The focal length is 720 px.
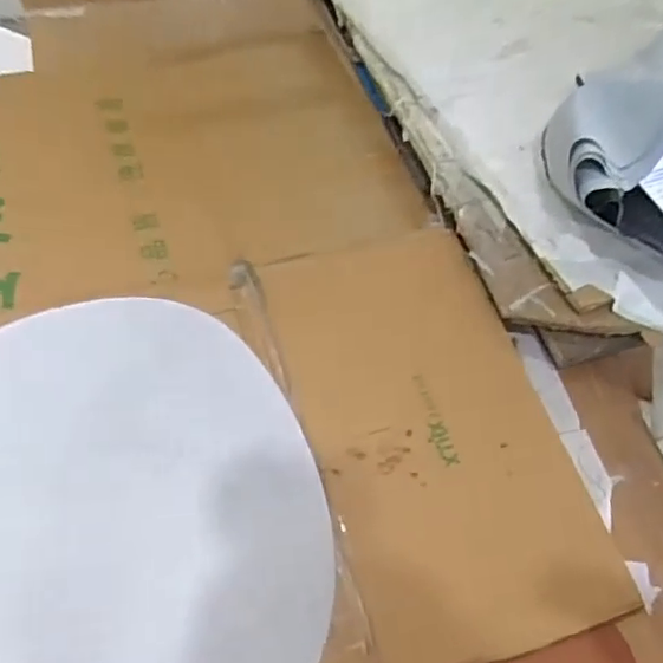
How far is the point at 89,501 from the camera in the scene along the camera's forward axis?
0.615m

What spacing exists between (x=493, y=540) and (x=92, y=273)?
506mm

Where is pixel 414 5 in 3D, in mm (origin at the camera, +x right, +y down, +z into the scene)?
(112, -424, 980)

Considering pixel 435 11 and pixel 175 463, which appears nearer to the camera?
pixel 175 463

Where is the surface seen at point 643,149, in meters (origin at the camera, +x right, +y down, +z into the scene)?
(0.322, -0.185, 0.735)

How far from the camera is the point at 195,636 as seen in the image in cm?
56.9

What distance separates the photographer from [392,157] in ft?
2.911

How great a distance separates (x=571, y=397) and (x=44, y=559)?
20.85 inches

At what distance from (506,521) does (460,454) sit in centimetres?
8.2

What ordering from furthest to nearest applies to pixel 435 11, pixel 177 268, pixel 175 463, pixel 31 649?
pixel 435 11 > pixel 177 268 > pixel 175 463 > pixel 31 649

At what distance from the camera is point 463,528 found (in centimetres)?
61.1

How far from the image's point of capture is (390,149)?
0.895 m

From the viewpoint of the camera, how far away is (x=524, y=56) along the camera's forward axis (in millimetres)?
902

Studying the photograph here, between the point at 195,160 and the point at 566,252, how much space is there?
0.463 meters

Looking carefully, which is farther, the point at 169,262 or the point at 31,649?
the point at 169,262

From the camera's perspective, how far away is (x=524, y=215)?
0.756m

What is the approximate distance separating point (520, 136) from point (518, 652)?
21.78 inches

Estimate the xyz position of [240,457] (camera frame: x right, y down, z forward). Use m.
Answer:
(-0.079, 0.114, 0.634)

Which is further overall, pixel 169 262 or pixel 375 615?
pixel 169 262

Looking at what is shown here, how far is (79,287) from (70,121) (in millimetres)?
275

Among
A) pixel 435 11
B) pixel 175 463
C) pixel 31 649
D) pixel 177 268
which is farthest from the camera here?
pixel 435 11

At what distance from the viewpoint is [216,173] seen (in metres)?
0.897

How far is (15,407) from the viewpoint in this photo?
25.68 inches
